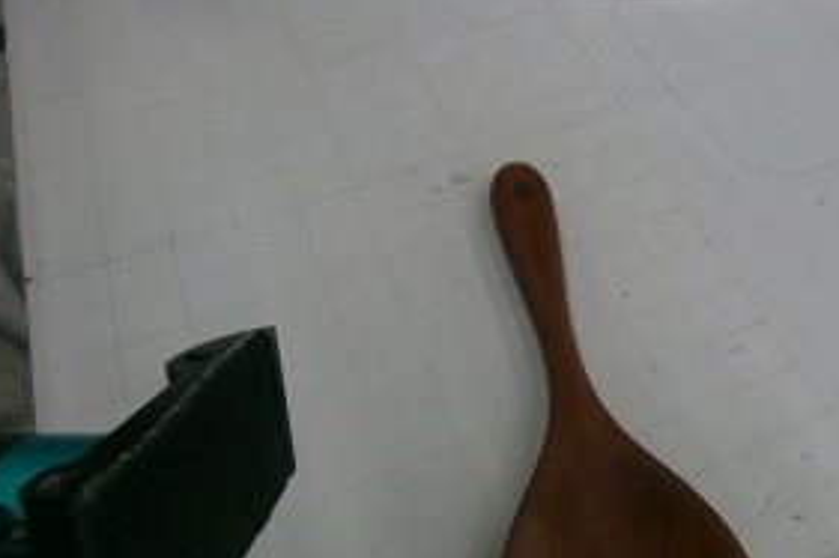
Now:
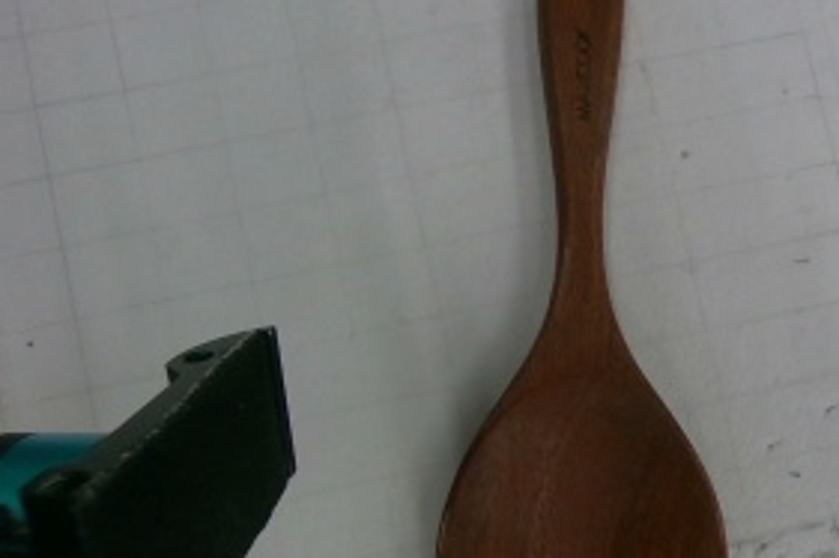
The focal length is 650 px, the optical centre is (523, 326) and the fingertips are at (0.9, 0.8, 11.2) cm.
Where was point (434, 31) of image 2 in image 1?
[421, 248]
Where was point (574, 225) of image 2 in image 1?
[554, 343]
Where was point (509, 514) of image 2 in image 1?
out of view
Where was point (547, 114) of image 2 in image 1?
[515, 279]
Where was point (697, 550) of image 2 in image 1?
out of view
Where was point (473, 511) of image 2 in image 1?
out of view
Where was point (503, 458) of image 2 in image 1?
[540, 538]
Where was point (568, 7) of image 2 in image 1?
[516, 211]
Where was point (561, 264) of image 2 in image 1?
[552, 378]
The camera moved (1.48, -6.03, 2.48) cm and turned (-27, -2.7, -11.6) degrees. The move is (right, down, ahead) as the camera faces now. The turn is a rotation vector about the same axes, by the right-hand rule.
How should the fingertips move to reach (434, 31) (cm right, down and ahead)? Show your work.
In image 1: (421, 248)
Lens distortion: small
With the camera's turn undone = (421, 248) rotated by (27, 2.7, 11.6) degrees = (492, -127)
Parallax in y = -127 - 31 = -158 px
Pixels from centre = -127 - 326 = -453 px
Depth = (focal length * move down - pixels from centre * move ahead) / parallax = (650 * (-6.03) - (-453) * 2.48) / (-158) = (-3919.5 - (-1123.44)) / (-158) = -2796.06 / (-158) = 17.7 cm
Right of the camera = (x - centre x) * depth / focal length = (434 - 523) * 17.7 / 650 = -2.4 cm
Down from the camera = (y - centre y) * depth / focal length = (31 - 326) * 17.7 / 650 = -8.0 cm
From the fingertips = (right, down, depth) - fingertips = (-2.4, -8.0, 17.7) - (0.9, 0.8, 11.2) = (-3.3, -8.8, 6.5) cm
If I closed now, would that point be between the fingertips? no
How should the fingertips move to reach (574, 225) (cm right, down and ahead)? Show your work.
In image 1: (554, 343)
Lens distortion: small
With the camera's turn undone = (554, 343) rotated by (27, 2.7, 11.6) degrees = (619, 28)
Parallax in y = 28 - 225 = -197 px
Pixels from centre = 28 - 326 = -298 px
Depth = (focal length * move down - pixels from centre * move ahead) / parallax = (650 * (-6.03) - (-298) * 2.48) / (-197) = (-3919.5 - (-739.04)) / (-197) = -3180.46 / (-197) = 16.1 cm
Right of the camera = (x - centre x) * depth / focal length = (574 - 523) * 16.1 / 650 = 1.3 cm
Down from the camera = (y - centre y) * depth / focal length = (225 - 326) * 16.1 / 650 = -2.5 cm
From the fingertips = (right, down, depth) - fingertips = (1.3, -2.5, 16.1) - (0.9, 0.8, 11.2) = (0.4, -3.3, 4.9) cm
If I closed now, would that point be between the fingertips? no
